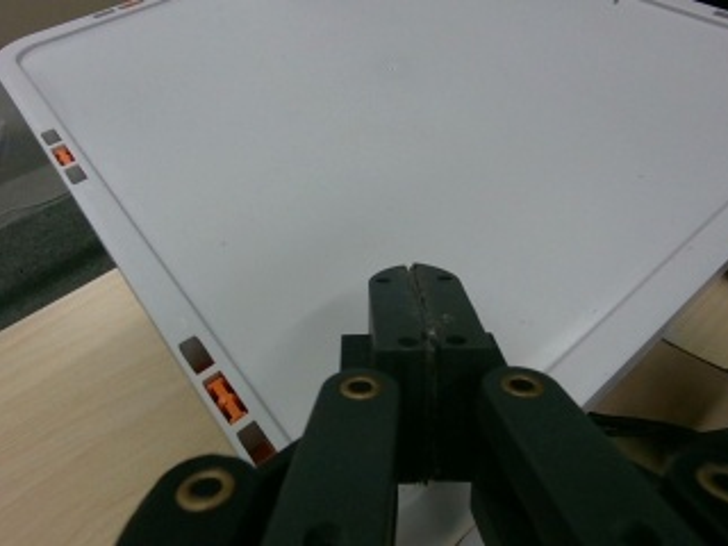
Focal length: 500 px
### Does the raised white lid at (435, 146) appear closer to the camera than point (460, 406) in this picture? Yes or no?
No

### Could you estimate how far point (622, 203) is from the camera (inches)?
About 5.3 in

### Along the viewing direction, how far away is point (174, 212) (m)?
About 0.144 m

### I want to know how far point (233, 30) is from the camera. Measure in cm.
About 21.5 cm

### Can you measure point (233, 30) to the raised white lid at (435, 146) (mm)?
About 118 mm

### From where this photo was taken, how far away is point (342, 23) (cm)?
About 21.3 cm

